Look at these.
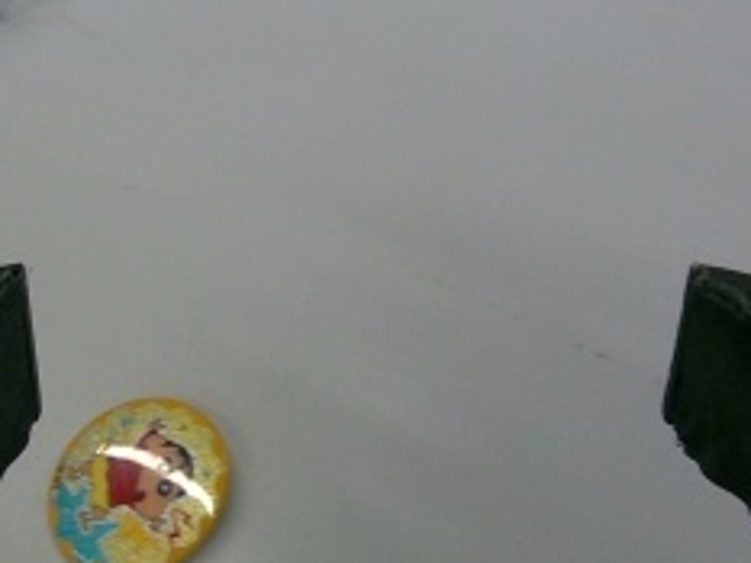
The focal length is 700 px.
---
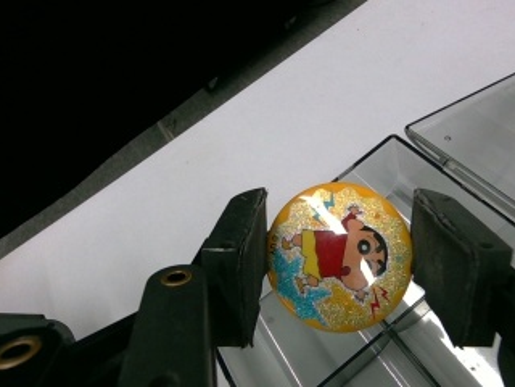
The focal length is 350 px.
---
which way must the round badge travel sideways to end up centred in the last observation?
Left
